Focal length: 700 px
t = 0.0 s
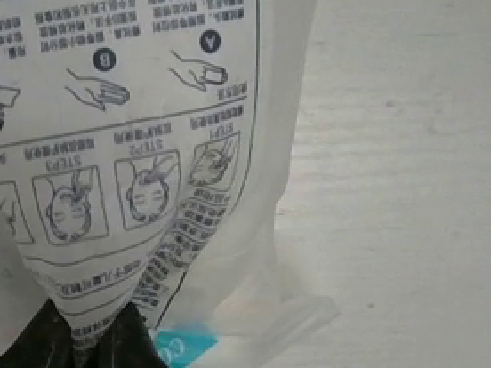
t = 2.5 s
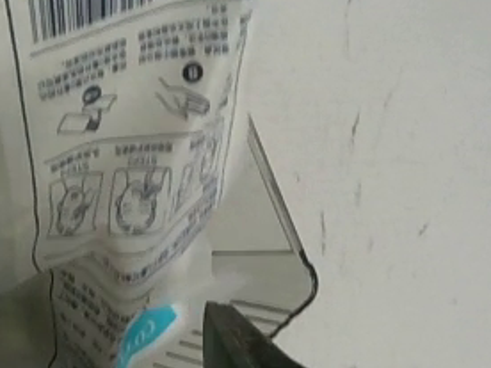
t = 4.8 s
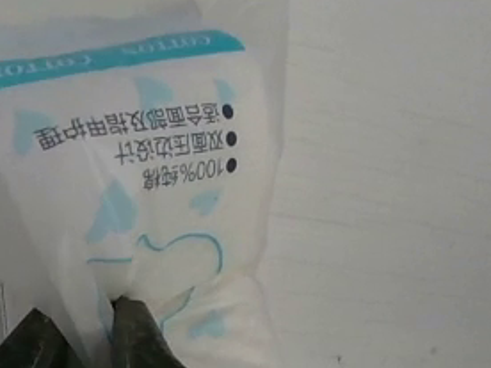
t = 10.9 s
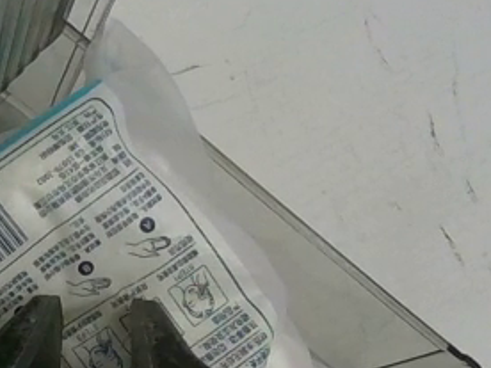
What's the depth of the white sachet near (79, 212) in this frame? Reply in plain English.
Somewhere near 13.7 cm.
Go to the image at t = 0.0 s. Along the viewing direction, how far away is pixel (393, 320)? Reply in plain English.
Estimated at 20.5 cm.
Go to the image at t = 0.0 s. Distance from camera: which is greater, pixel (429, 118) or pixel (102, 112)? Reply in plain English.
Pixel (429, 118) is further.
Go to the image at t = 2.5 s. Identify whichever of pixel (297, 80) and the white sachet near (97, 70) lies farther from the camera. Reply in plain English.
Pixel (297, 80) is more distant.
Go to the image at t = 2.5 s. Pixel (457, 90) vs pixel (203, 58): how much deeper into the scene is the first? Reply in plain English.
It's 21.9 cm farther away.
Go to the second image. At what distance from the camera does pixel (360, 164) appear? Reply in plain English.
About 28.3 cm from the camera.
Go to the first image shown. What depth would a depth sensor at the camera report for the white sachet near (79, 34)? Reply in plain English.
The white sachet near (79, 34) sits about 10.5 cm away.
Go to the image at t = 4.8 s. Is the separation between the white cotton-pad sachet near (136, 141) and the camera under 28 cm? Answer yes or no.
Yes.
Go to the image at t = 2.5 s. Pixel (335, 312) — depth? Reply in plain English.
The camera is 27.0 cm from pixel (335, 312).
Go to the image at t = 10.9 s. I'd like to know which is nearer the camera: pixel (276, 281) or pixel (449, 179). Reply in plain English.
Pixel (276, 281) sits closer.
